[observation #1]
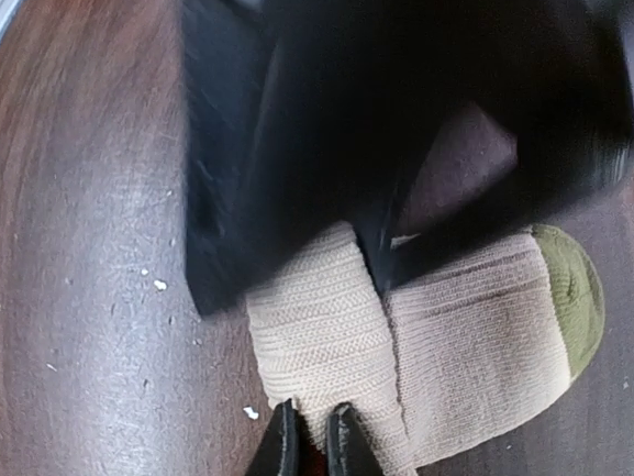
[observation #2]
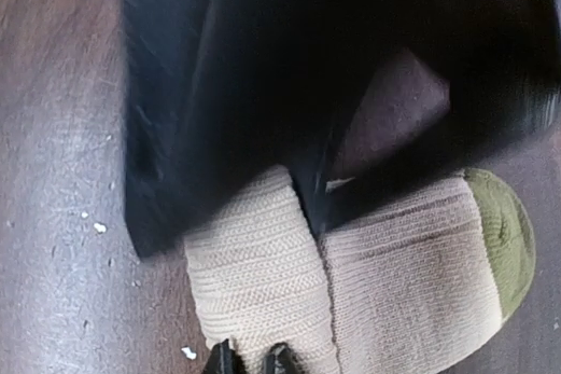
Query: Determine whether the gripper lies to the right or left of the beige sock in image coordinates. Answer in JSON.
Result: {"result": "left"}
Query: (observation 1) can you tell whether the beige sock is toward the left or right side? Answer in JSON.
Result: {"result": "right"}
